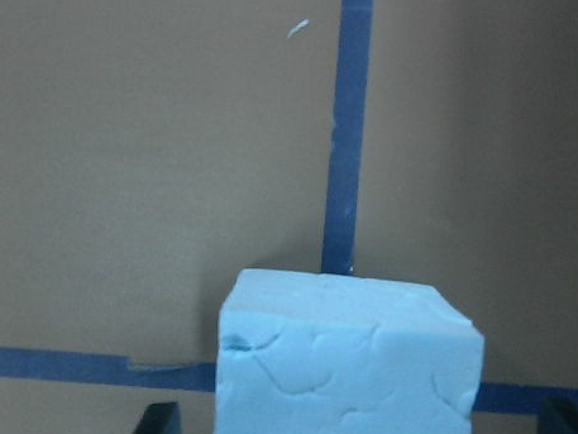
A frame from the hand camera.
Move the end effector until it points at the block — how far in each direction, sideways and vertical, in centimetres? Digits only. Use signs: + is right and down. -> -0.3, -2.2
